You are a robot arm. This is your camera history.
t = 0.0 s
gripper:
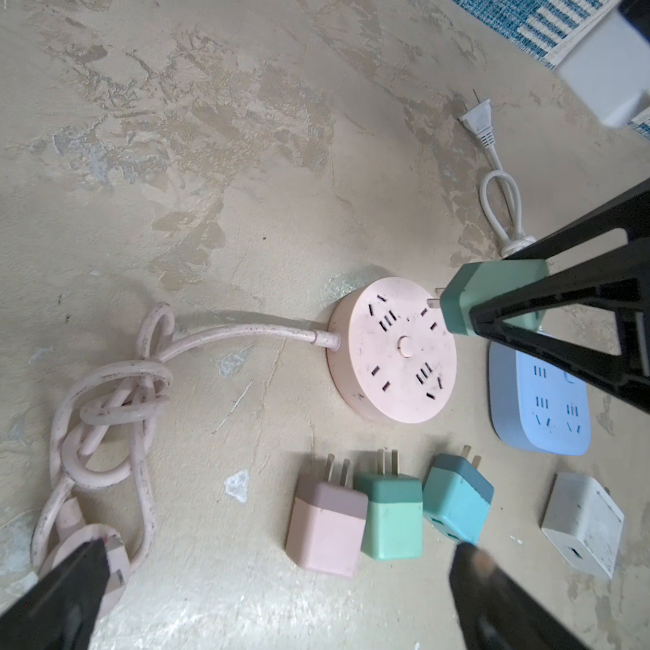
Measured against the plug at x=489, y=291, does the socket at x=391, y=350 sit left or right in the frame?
left

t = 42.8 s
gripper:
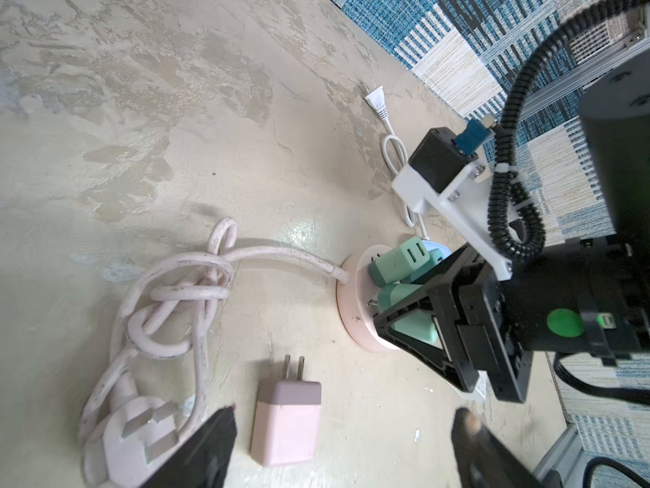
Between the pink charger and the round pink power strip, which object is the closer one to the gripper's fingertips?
the pink charger

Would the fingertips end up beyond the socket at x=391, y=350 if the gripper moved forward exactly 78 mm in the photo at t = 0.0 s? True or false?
false

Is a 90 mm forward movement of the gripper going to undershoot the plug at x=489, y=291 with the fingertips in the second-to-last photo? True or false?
true

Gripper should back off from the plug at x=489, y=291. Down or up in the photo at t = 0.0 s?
down

